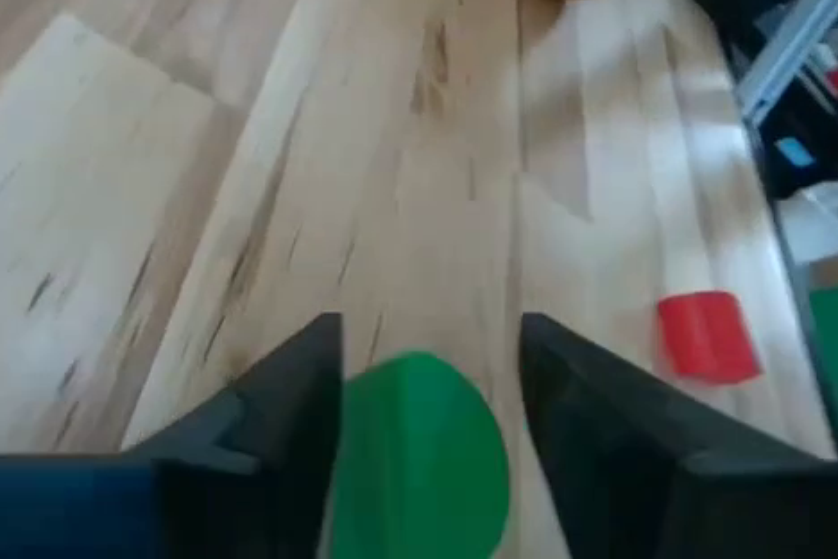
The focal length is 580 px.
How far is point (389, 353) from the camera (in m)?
0.135
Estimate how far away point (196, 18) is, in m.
0.138
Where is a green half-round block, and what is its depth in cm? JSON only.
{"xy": [421, 461], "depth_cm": 9.5}
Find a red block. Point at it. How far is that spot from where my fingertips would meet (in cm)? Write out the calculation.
Where the fingertips would meet: pixel (437, 343), depth ≈ 11.0 cm
Red block: pixel (708, 344), depth ≈ 20.9 cm
Ahead = object depth − fingertip depth = 20.9 − 11.0 = 9.9 cm
Right of the fingertips ≈ 10.7 cm
Down from the fingertips ≈ 1.8 cm
Distance = √(ahead² + right² + down²) = √(9.9² + 10.7² + 1.8²) = 14.7 cm
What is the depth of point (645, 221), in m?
0.247
